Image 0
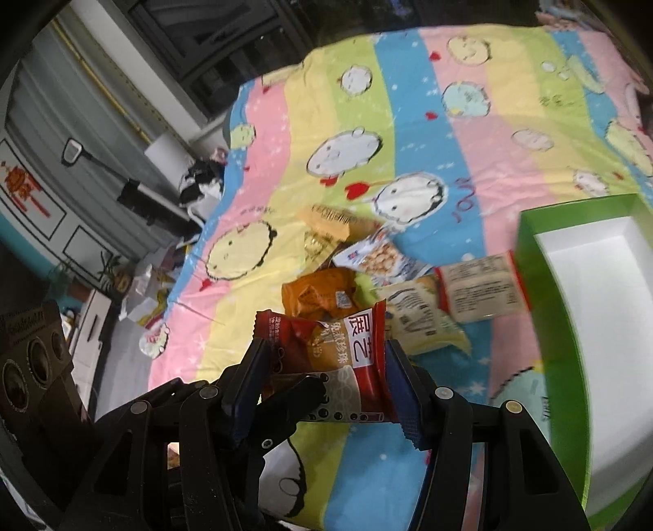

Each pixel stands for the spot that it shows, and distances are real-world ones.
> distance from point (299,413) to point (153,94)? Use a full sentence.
Taking depth into account, point (299,413) and point (153,94) are 149.8 cm apart.
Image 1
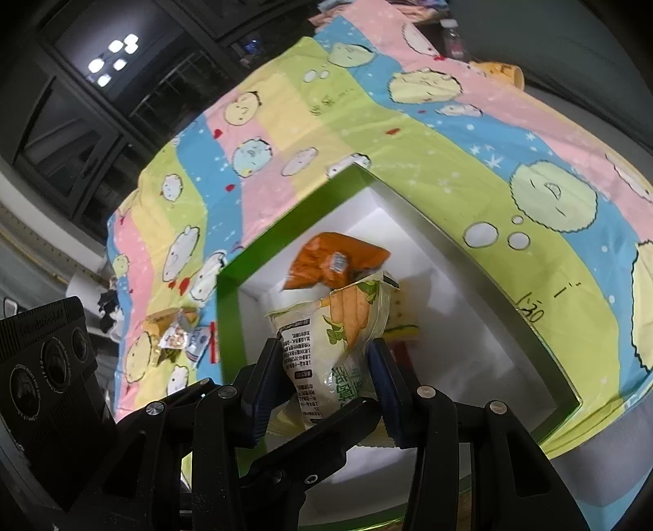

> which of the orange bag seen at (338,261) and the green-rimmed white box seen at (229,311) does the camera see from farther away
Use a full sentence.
Seen from the camera, of the orange bag seen at (338,261) and the green-rimmed white box seen at (229,311) the further one is the green-rimmed white box.
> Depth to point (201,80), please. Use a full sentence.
Point (201,80) appears at a camera distance of 83.1 cm.
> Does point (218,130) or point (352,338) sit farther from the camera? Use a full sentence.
When point (218,130) and point (352,338) are compared by camera distance, the farther is point (218,130).
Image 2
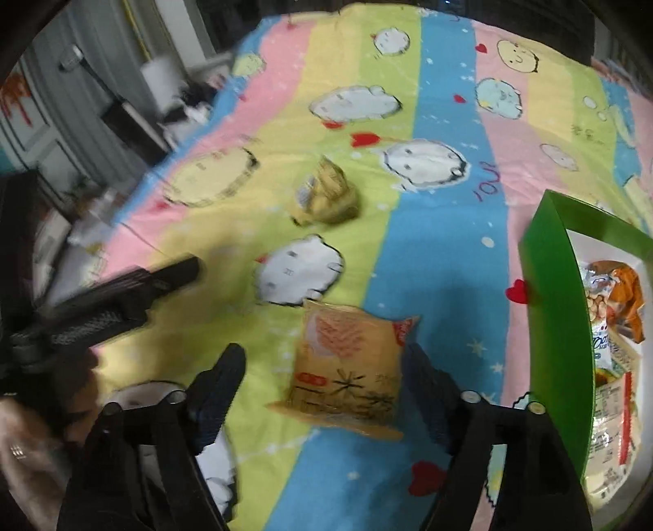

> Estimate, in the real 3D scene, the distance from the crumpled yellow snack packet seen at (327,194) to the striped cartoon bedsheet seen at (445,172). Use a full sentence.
The distance of the crumpled yellow snack packet seen at (327,194) from the striped cartoon bedsheet seen at (445,172) is about 15.0 cm.
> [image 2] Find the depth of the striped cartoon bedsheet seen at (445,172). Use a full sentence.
The striped cartoon bedsheet seen at (445,172) has a depth from the camera of 24.2 cm.
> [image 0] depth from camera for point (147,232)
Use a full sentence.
As far as I can tell, point (147,232) is 155.0 cm from the camera.
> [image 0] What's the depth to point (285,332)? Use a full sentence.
Measured from the camera, point (285,332) is 12.6 cm away.
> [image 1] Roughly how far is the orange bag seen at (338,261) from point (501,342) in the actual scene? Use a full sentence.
Measured in 3D, the distance from the orange bag seen at (338,261) to point (501,342) is 14.3 cm.
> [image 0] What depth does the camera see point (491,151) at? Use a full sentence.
The depth of point (491,151) is 29.2 cm.
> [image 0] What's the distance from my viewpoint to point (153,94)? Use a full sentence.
The distance from the camera to point (153,94) is 79.4 cm.
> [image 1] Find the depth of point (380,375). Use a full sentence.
From the lens, point (380,375) is about 9.1 cm away.
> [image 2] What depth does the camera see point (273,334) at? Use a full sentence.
Point (273,334) has a depth from the camera of 18.0 cm.
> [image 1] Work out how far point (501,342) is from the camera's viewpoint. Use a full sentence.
Seen from the camera, point (501,342) lies at a depth of 14.2 cm.
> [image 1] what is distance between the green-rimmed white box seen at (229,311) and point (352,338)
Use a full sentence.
The distance separating the green-rimmed white box seen at (229,311) and point (352,338) is roughly 18.0 cm.
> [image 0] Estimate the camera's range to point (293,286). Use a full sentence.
Point (293,286) is at a depth of 25.7 cm.
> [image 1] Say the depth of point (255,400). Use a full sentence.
The range from the camera to point (255,400) is 7.3 cm.
